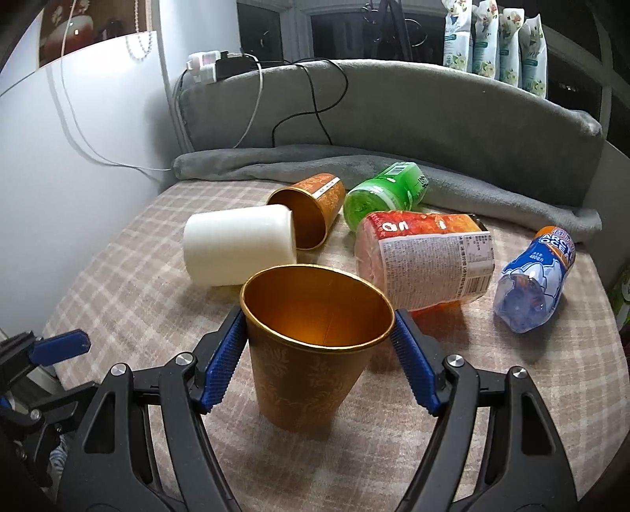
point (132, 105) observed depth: 329 millimetres
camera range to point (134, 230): 332 millimetres
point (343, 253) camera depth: 255 millimetres
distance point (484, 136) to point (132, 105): 648 millimetres
